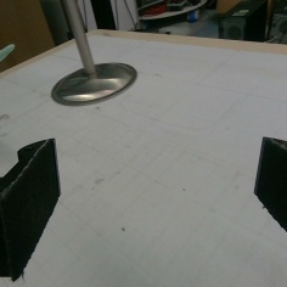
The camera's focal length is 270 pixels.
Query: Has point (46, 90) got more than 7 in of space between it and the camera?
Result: yep
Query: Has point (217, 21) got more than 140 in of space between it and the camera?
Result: nope
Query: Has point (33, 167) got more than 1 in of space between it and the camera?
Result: yep
